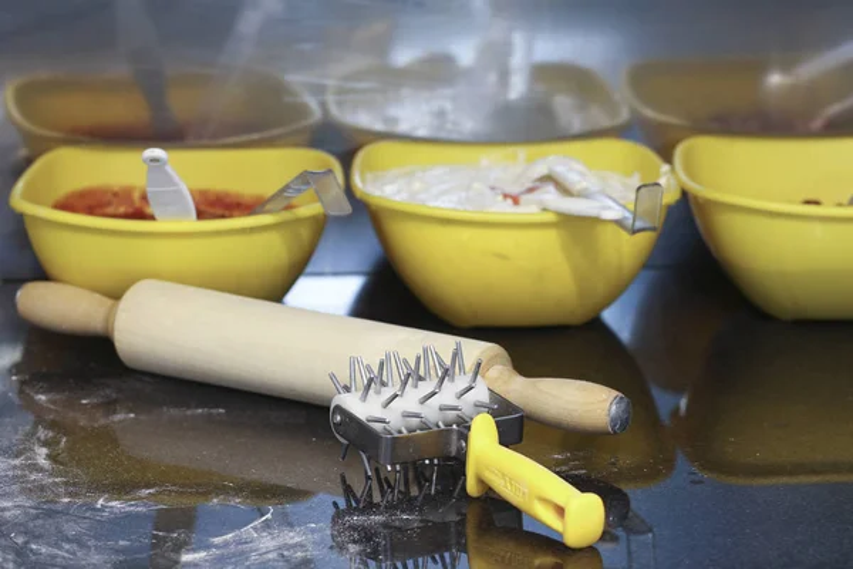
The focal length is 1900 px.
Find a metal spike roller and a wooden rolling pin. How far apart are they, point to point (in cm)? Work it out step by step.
Metal spike roller: pixel (461, 437), depth ≈ 116.0 cm
Wooden rolling pin: pixel (289, 349), depth ≈ 128.8 cm
Offset across the image ≈ 12.5 cm
Depth offset = 128.8 - 116.0 = 12.8 cm
Straight-line distance = √(offset across the image² + depth offset²) = √(12.5² + 12.8²) = 17.9 cm
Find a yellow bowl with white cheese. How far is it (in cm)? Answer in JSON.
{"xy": [508, 241], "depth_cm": 135.3}
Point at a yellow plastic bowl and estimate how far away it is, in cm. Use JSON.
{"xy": [172, 243], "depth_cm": 137.7}
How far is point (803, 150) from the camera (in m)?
1.551
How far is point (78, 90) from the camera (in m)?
1.521
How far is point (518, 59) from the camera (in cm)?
154.0
